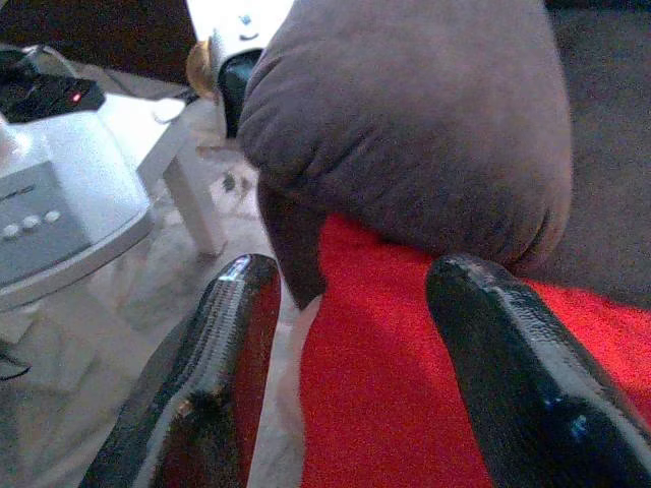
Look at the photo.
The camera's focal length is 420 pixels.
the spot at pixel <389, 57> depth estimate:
264 mm
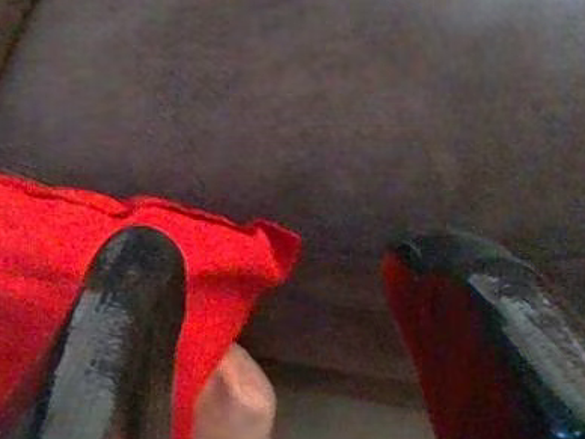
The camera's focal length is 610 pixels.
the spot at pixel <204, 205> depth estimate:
341 mm
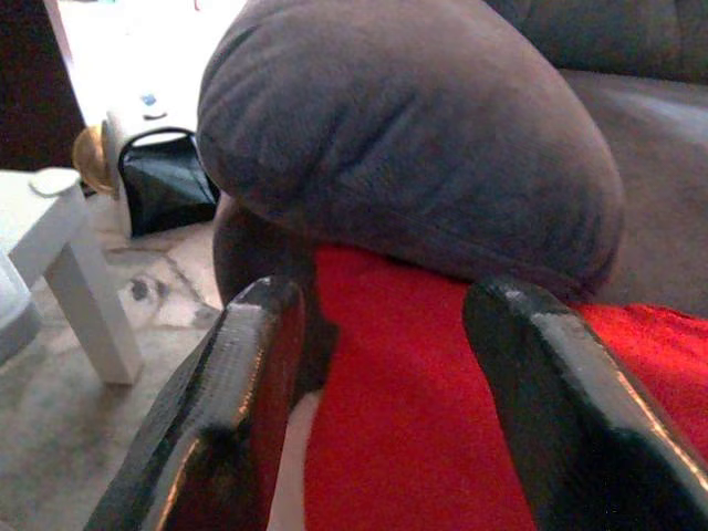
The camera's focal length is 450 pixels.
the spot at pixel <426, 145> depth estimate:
194 mm
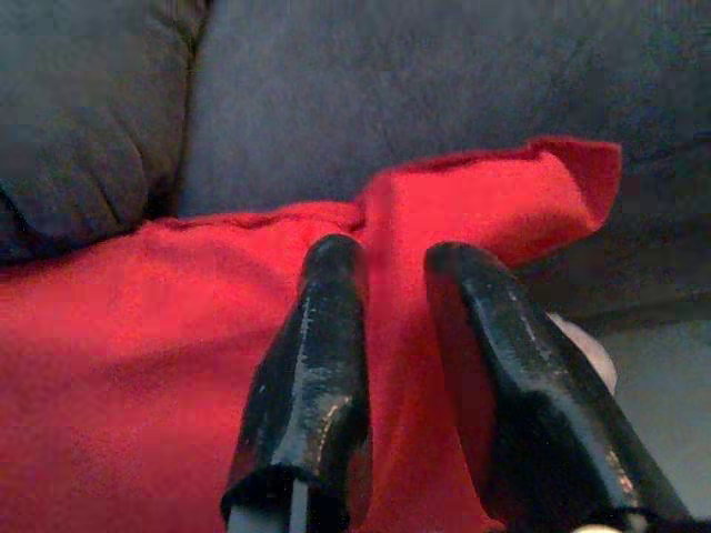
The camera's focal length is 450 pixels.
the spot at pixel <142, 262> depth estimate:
182 mm
